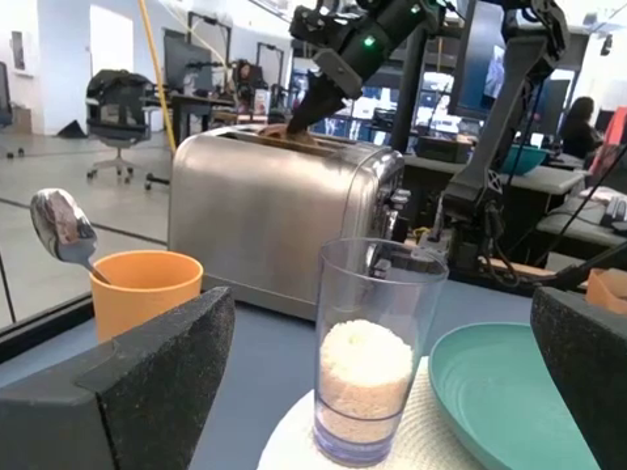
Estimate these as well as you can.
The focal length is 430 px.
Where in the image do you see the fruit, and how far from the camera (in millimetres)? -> Fruit not visible
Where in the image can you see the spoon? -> (60,229)
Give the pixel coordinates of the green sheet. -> Green sheet not visible
